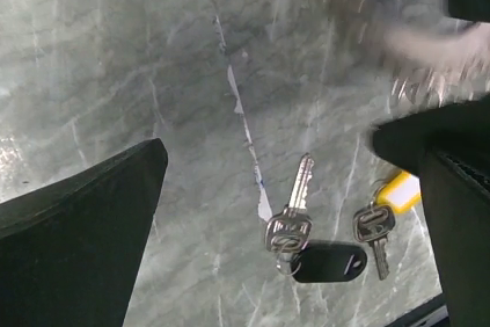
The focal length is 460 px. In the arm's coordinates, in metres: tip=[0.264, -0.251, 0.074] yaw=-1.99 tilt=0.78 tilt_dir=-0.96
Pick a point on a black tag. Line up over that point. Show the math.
Black tag: at (323, 262)
Where the gripper would land: (232, 108)
Offset right in the image ≈ 0.049 m
Offset up in the image ≈ -0.092 m
Image right, in the arm's axes = (cos(yaw), sin(yaw)) = (cos(-1.99), sin(-1.99)) = (-0.407, -0.913)
Image up, in the arm's axes = (-sin(yaw), cos(yaw)) = (0.913, -0.407)
Move = offset right × image right + offset up × image up = 0.049 × (-0.407, -0.913) + (-0.092) × (0.913, -0.407) = (-0.104, -0.007) m
Goal = tip + move = (0.264, -0.251) + (-0.104, -0.007) = (0.160, -0.258) m
Distance to move = √((-0.104)² + (-0.007)²) = 0.104 m
Lined up to begin with (within 0.02 m)? 0.104 ≥ 0.02, so no
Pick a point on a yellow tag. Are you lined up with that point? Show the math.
Yellow tag: at (400, 194)
Where the gripper would land: (232, 108)
Offset right in the image ≈ 0.091 m
Offset up in the image ≈ -0.058 m
Image right, in the arm's axes = (cos(yaw), sin(yaw)) = (cos(-1.99), sin(-1.99)) = (-0.407, -0.913)
Image up, in the arm's axes = (-sin(yaw), cos(yaw)) = (0.913, -0.407)
Move = offset right × image right + offset up × image up = 0.091 × (-0.407, -0.913) + (-0.058) × (0.913, -0.407) = (-0.090, -0.059) m
Goal = tip + move = (0.264, -0.251) + (-0.090, -0.059) = (0.174, -0.310) m
Distance to move = √((-0.090)² + (-0.059)²) = 0.108 m
Lined up (within 0.02 m)? 0.108 ≥ 0.02, so no
